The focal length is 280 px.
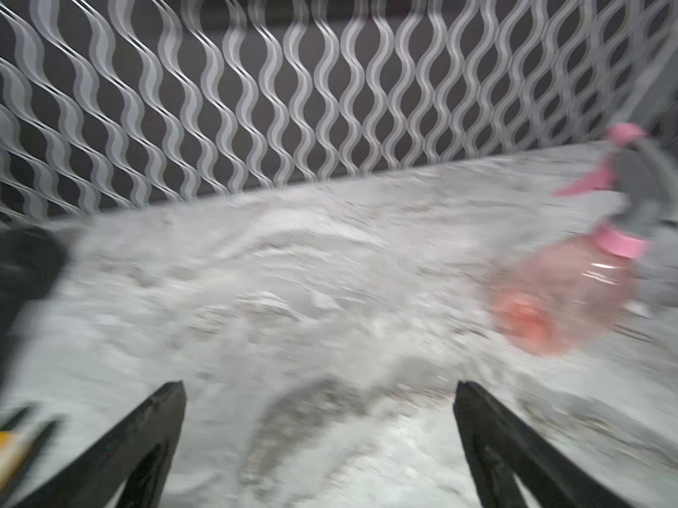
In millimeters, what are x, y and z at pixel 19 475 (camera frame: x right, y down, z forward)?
(-258, 168, 223)

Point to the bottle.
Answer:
(560, 299)

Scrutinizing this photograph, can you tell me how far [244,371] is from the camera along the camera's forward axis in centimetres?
29.2

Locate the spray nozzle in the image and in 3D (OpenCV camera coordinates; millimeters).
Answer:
[643, 184], at (217, -47, 215)

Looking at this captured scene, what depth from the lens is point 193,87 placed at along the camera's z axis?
0.384 meters

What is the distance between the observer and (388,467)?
0.247 m

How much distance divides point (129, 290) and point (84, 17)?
316 mm

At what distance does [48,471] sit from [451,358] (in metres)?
0.372

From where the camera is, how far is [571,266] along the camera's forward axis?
0.888 ft

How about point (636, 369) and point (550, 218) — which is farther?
point (550, 218)

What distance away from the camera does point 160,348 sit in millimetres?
305

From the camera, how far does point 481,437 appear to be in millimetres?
88

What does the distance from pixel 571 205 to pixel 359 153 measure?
1.103ft

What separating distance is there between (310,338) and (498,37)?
465 mm

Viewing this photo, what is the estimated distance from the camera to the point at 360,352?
307mm

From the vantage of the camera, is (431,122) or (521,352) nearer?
(521,352)

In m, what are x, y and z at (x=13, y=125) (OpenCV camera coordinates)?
(-0.469, -0.173, 0.372)

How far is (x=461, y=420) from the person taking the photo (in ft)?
0.326

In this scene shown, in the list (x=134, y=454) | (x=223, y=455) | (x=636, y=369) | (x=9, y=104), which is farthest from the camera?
(x=9, y=104)
